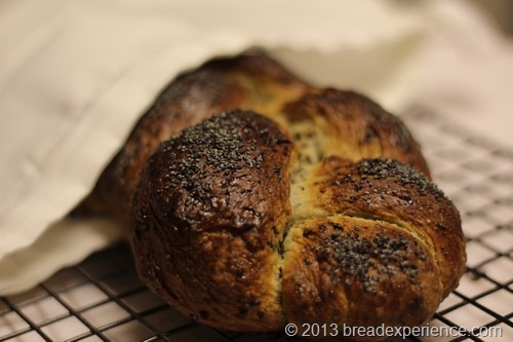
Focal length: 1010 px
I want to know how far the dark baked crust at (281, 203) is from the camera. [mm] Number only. 391
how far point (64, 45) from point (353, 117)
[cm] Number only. 15.3
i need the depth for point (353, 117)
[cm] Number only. 45.3
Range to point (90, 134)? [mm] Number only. 466
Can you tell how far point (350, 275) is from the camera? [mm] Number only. 370
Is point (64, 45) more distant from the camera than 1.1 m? nope
